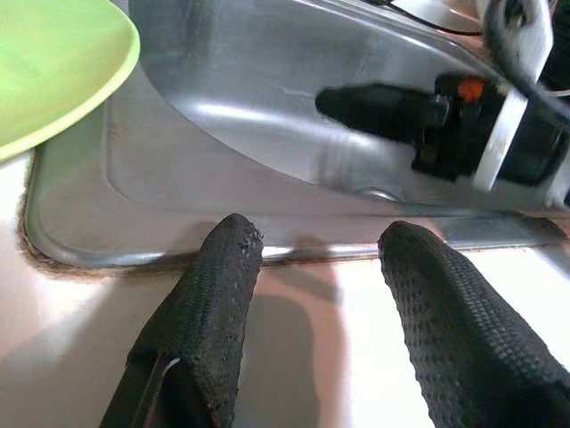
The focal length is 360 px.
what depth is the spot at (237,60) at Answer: That's 442 mm.
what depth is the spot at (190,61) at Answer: That's 410 mm.
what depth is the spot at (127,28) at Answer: That's 163 mm.
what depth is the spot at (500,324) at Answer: That's 60 mm.
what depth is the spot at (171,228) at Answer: That's 110 mm.
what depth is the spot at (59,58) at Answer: That's 143 mm.
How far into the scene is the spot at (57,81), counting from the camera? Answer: Depth: 134 mm.
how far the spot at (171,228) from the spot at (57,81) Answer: That's roughly 78 mm.
